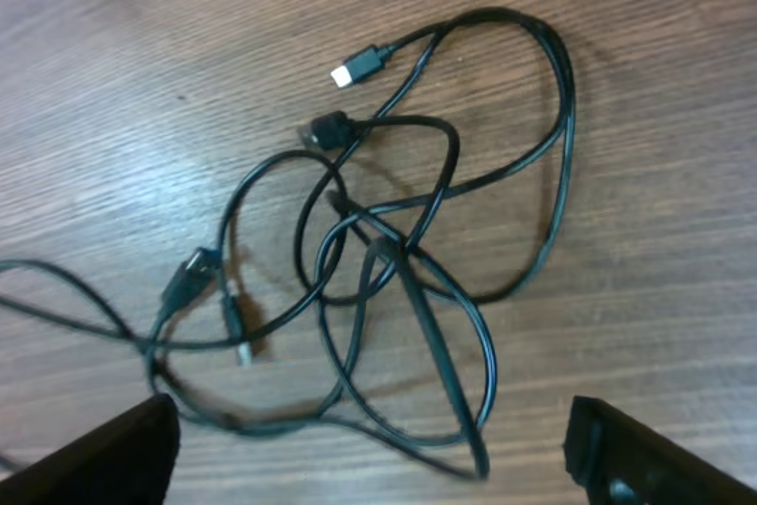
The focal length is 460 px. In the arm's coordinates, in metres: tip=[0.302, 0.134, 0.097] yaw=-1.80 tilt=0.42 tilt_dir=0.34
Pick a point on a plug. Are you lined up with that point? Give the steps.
Plug: at (365, 62)
Where the gripper would land: (438, 313)
Gap right in the image ≈ -0.032 m
Gap up in the image ≈ 0.107 m
Image right, in the arm's axes = (cos(yaw), sin(yaw)) = (cos(-1.80), sin(-1.80)) = (-0.227, -0.974)
Image up, in the arm's axes = (-sin(yaw), cos(yaw)) = (0.974, -0.227)
Move = gap right × image right + gap up × image up = -0.032 × (-0.227, -0.974) + 0.107 × (0.974, -0.227) = (0.111, 0.007) m
Target = tip + move = (0.302, 0.134) + (0.111, 0.007) = (0.413, 0.141) m
Length of the move = √(0.111² + 0.007²) = 0.111 m
Lined up (within 0.02 m)? 0.111 ≥ 0.02, so no
